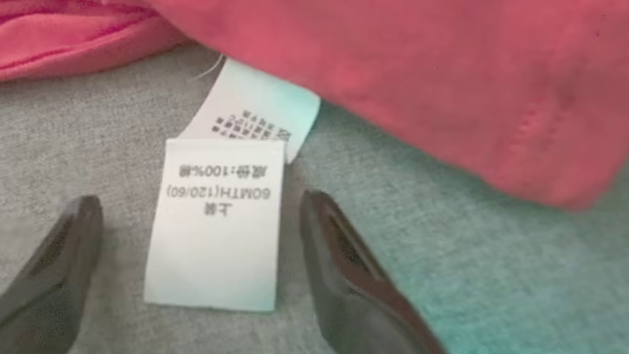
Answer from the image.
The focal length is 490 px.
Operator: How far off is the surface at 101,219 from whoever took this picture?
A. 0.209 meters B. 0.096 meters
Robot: B.
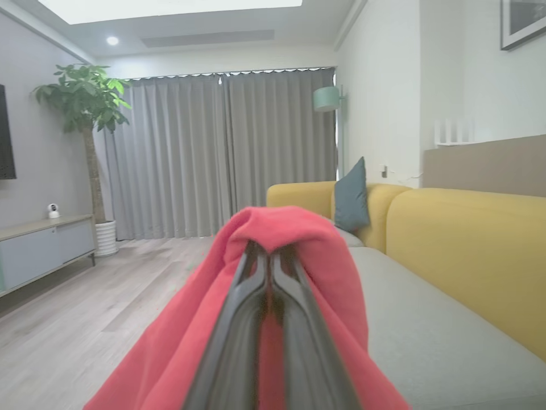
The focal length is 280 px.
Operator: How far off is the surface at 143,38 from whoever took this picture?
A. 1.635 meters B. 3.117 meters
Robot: B.
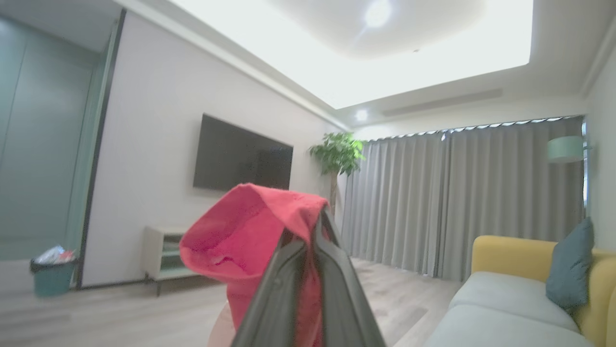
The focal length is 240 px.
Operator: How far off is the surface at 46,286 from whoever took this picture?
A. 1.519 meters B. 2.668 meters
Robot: A.
